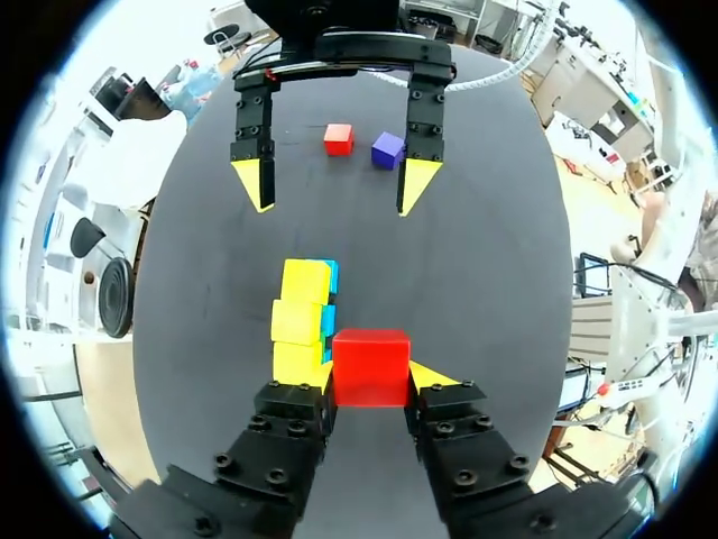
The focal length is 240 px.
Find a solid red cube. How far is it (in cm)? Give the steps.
Position in the image: (370, 366)
Edge pixels: (333, 368), (410, 368)
Apparent span = 410 - 333 = 77 px
True span: about 3.2 cm
Distance from the camera = focal length * true span / apparent span = 240 * 3.2 / 77 = 10.0 cm
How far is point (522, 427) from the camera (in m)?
0.22
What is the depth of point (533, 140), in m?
0.29
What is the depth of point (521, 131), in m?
0.29
